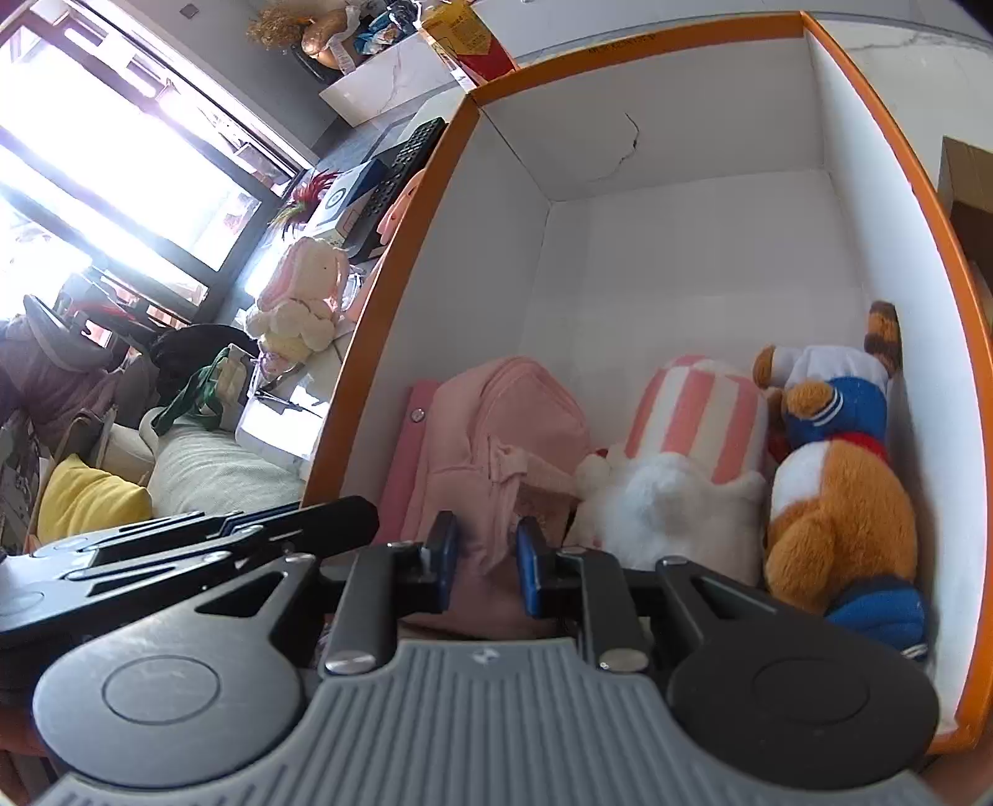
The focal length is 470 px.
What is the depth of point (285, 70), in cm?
183.8
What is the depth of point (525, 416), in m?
0.18
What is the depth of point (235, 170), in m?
2.03
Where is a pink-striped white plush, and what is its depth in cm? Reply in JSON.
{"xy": [696, 422], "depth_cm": 14.2}
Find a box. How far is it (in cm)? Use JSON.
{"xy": [398, 298], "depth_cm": 20.1}
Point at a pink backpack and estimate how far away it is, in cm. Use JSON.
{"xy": [503, 428], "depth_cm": 17.3}
